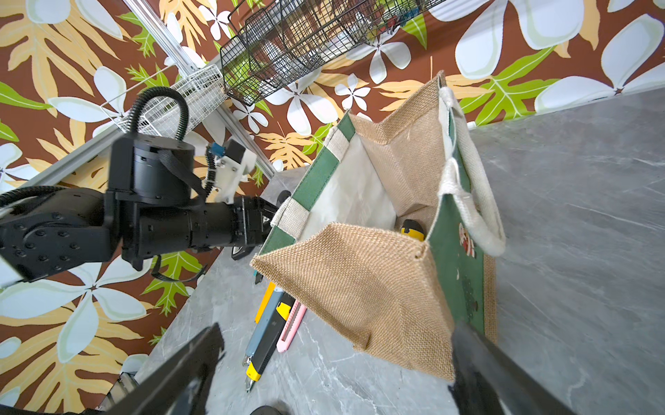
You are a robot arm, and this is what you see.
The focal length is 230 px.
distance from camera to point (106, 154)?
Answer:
59.6 cm
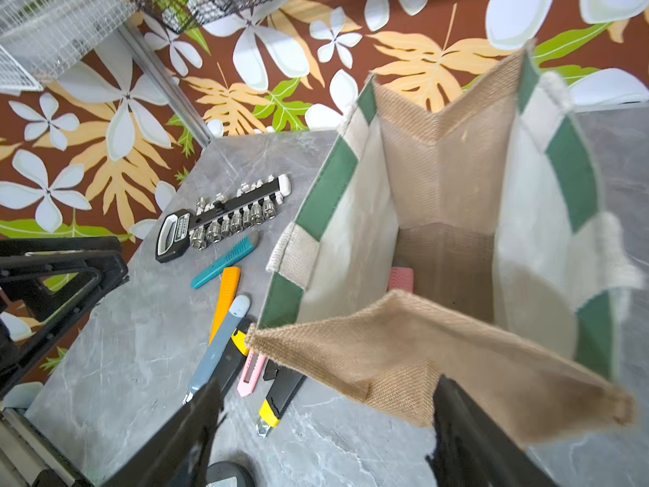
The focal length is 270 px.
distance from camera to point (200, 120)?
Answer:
80.7 cm
